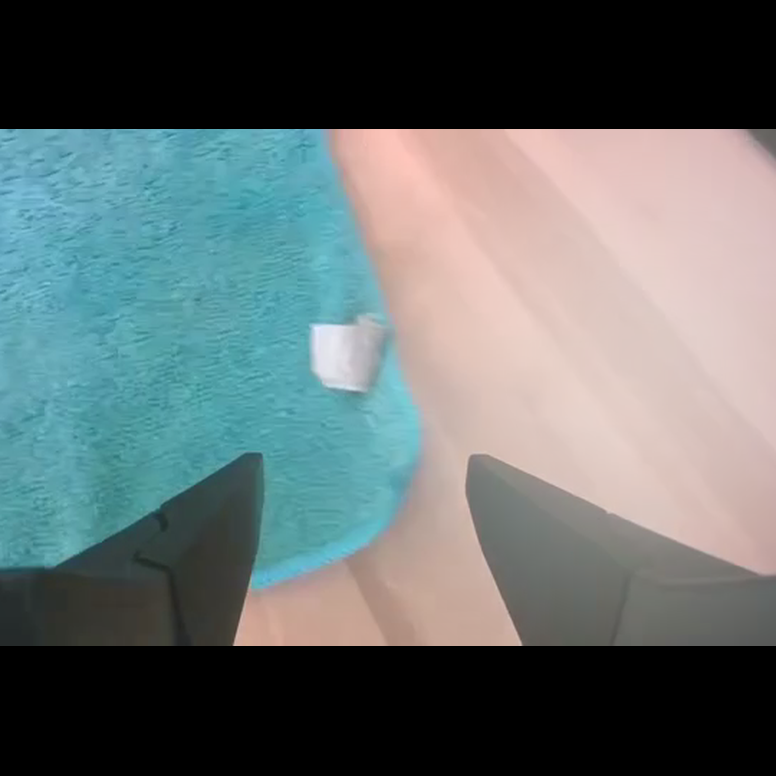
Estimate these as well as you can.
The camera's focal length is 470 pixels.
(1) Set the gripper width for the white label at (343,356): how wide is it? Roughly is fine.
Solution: 2 cm
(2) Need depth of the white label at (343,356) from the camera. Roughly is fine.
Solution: 15 cm
